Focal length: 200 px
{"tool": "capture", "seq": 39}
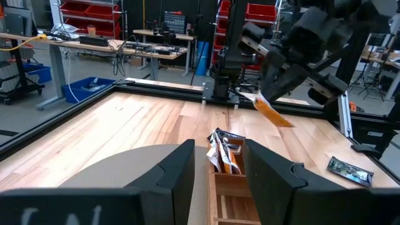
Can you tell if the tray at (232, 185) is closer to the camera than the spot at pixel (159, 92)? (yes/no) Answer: yes
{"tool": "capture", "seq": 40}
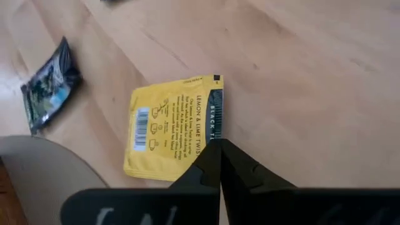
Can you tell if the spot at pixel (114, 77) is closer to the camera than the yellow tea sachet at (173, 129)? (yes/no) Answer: no
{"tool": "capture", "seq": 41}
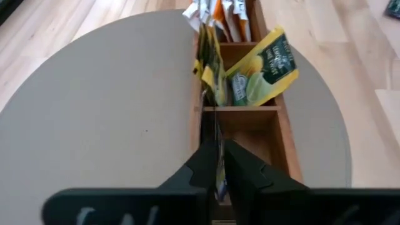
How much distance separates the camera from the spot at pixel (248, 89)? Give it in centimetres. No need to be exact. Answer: Its depth is about 19 cm.
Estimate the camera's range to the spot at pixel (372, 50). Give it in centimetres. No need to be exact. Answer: The camera is 26 cm from the spot at pixel (372, 50).
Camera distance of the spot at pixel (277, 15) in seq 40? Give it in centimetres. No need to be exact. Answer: Looks like 13 cm.
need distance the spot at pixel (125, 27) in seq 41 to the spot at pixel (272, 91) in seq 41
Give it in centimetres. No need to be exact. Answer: About 24 cm, straight-line.
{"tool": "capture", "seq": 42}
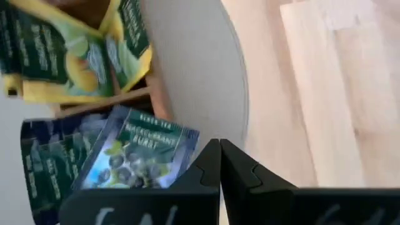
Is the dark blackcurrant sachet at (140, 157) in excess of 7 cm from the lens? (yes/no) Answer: yes
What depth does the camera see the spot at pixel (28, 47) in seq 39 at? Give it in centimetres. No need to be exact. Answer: 235 cm.
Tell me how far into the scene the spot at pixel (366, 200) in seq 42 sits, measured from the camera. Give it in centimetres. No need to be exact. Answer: Somewhere near 3 cm.
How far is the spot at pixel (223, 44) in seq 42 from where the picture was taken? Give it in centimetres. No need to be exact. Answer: 19 cm.
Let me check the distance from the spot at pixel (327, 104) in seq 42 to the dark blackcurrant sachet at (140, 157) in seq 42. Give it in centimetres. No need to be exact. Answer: I'd say 18 cm.
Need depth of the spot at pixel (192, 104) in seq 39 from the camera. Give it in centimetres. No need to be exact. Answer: I'd estimate 66 cm.
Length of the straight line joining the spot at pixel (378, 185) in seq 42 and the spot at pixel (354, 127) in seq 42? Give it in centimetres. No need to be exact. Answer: Just about 6 cm.
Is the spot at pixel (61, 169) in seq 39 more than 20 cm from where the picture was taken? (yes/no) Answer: yes
